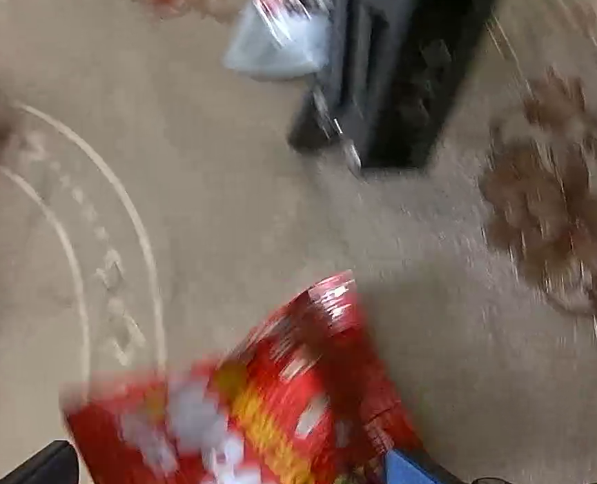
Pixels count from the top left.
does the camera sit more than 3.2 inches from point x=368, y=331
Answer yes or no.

yes

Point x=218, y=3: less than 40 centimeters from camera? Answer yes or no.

yes

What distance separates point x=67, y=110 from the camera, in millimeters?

203

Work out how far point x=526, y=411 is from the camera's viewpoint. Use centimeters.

15.2

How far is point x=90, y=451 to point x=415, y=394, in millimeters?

105

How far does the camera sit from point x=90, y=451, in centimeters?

13.9

